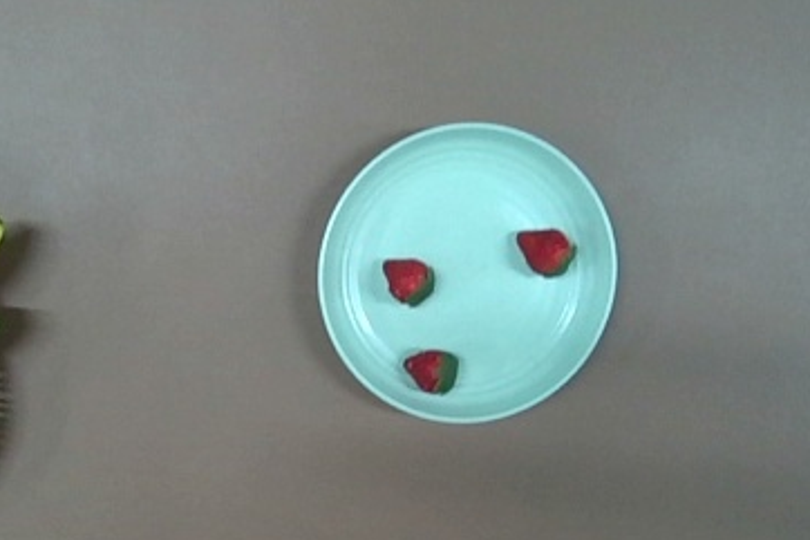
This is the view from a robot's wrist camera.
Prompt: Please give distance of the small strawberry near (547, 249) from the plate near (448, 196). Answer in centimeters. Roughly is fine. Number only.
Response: 8

